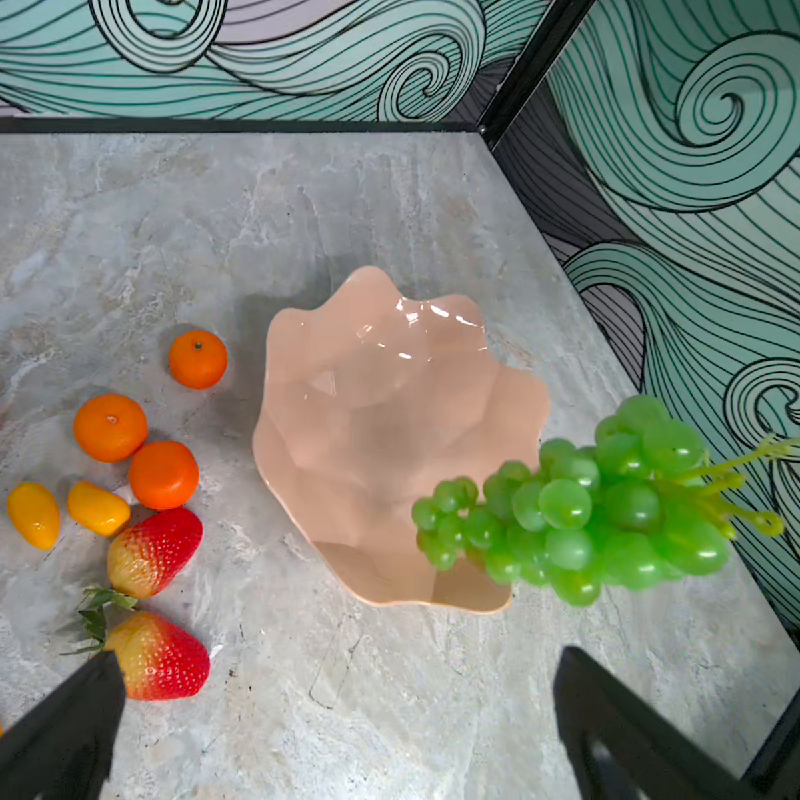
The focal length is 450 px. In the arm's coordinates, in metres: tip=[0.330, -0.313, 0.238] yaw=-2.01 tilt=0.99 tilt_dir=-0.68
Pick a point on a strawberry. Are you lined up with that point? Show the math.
Strawberry: at (160, 654)
Where the gripper would land, going straight down: (219, 659)
Error right in the image ≈ -0.037 m
Error up in the image ≈ 0.003 m
Image right, in the arm's axes = (cos(yaw), sin(yaw)) = (cos(-2.01), sin(-2.01)) = (-0.425, -0.905)
Image up, in the arm's axes = (-sin(yaw), cos(yaw)) = (0.905, -0.425)
Move = error right × image right + error up × image up = -0.037 × (-0.425, -0.905) + 0.003 × (0.905, -0.425) = (0.018, 0.032) m
New position = tip + move = (0.330, -0.313) + (0.018, 0.032) = (0.348, -0.281) m
Distance to move = √(0.018² + 0.032²) = 0.037 m
Lined up (within 0.02 m)? 0.037 ≥ 0.02, so no
